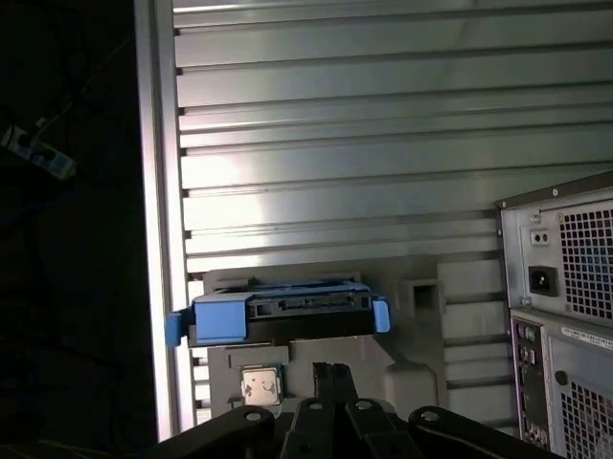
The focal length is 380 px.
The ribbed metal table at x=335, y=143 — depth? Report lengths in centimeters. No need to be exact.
36 cm

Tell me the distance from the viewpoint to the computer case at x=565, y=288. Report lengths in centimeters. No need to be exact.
29 cm

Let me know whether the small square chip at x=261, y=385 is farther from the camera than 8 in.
Yes

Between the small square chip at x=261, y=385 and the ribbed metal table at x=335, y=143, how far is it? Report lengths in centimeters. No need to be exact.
23 cm

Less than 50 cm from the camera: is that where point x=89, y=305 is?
No

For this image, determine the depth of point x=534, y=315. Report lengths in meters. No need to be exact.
0.31 m

